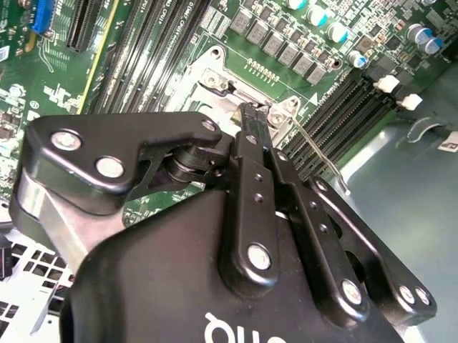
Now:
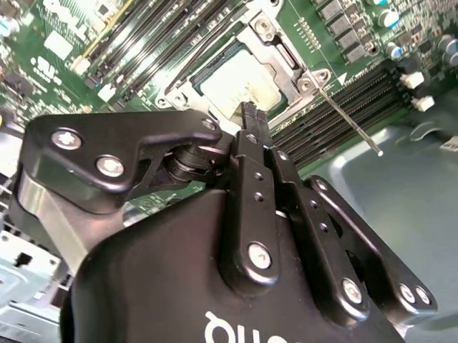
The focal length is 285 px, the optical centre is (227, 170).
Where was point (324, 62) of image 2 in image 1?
[289, 90]
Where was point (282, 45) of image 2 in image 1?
[237, 91]
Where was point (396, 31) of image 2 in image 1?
[353, 38]
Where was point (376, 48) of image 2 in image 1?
[338, 61]
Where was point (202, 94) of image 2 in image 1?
hidden
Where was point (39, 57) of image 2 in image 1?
hidden
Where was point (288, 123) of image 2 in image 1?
hidden
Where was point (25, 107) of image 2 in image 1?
hidden
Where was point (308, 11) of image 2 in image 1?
[252, 51]
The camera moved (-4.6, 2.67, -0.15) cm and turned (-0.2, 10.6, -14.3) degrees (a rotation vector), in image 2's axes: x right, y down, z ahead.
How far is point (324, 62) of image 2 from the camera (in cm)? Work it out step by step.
Same point in image 1: (289, 90)
Lens distortion: small
Without the rotation = (289, 90) rotated by (0.2, -10.6, 14.3) degrees = (253, 102)
Parallax in x = 253 - 324 = -71 px
Pixels from centre = 253 - 227 = 26 px
Depth = (focal length * move right - pixels from centre * move ahead) / parallax = (285 * (-4.6) - 26 * (-0.15)) / (-71) = (-1311 - (-3.9)) / (-71) = -1307.1 / (-71) = 18.4 cm
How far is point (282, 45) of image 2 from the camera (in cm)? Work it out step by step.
Same point in image 1: (237, 91)
Lens distortion: small
Without the rotation = (237, 91) rotated by (0.2, -10.6, 14.3) degrees = (204, 88)
Parallax in x = 204 - 282 = -78 px
Pixels from centre = 204 - 227 = -23 px
Depth = (focal length * move right - pixels from centre * move ahead) / parallax = (285 * (-4.6) - (-23) * (-0.15)) / (-78) = (-1311 - 3.45) / (-78) = -1314.45 / (-78) = 16.9 cm
